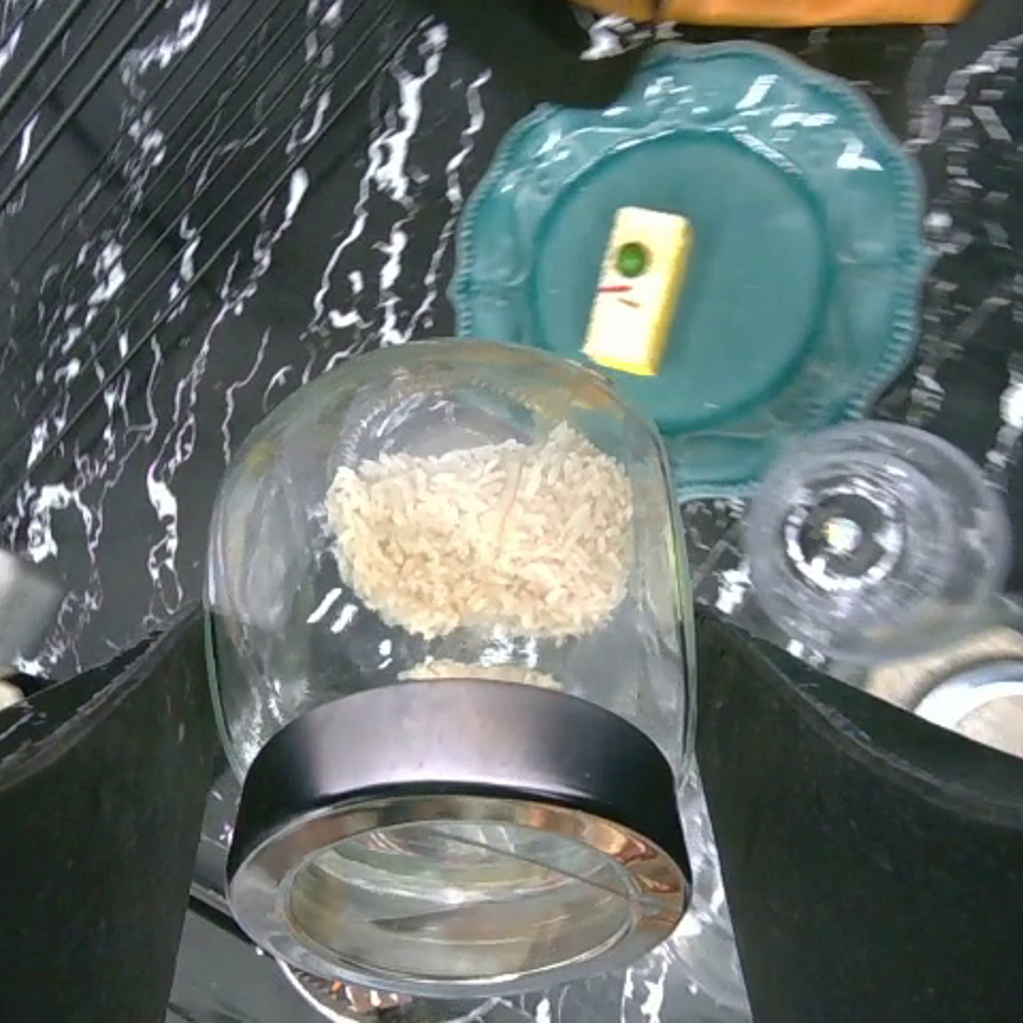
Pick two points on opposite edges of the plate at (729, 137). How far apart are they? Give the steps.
Physical size ≈ 20.2 cm
Opposite edges: (529, 117), (889, 383)
Size in the image = sqrt((889 - 529)^2 + (383 - 117)^2) = 448 px
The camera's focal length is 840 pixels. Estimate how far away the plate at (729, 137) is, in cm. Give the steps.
Distance from the camera = focal length * physical size / size in the image = 840 * 20.2 / 448 = 37.9 cm
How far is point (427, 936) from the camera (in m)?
0.124
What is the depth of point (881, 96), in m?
0.364
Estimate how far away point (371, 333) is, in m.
0.442
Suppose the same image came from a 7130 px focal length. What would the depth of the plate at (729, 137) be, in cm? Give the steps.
Distance from the camera = focal length * physical size / size in the image = 7130 * 20.2 / 448 = 321.5 cm
